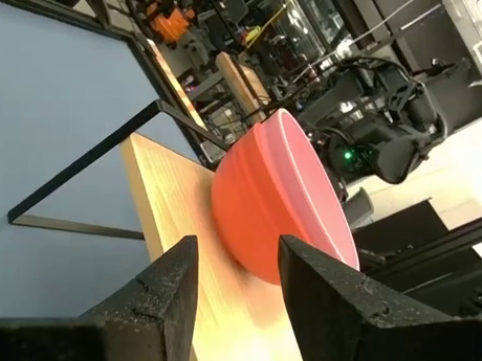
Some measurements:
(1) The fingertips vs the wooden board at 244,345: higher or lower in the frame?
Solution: The fingertips are higher in the frame.
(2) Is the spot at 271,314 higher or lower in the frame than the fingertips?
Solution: The spot at 271,314 is lower in the frame.
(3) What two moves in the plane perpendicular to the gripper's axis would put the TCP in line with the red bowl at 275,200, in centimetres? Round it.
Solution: Move the gripper 4 cm to the right and 3 cm down.
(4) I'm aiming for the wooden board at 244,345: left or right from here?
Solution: The wooden board at 244,345? right.
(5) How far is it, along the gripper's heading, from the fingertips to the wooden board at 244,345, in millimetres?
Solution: It's 102 mm.
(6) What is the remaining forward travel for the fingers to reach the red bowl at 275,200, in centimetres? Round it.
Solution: I'd say 13 cm.
